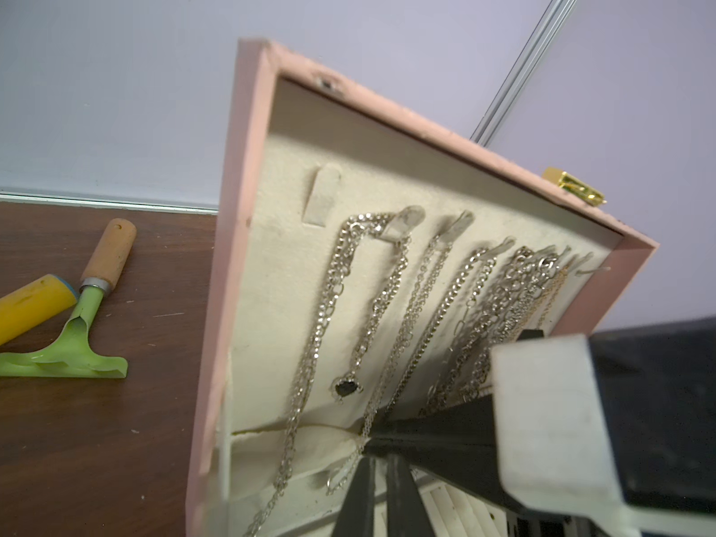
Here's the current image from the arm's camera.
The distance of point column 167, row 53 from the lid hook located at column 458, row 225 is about 0.386 metres.
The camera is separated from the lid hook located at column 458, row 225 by 0.105 metres.
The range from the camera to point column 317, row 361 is 0.112 metres.
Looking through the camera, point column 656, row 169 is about 0.422 metres away.
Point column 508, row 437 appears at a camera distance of 0.063 metres.
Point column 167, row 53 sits 0.341 metres from the camera.
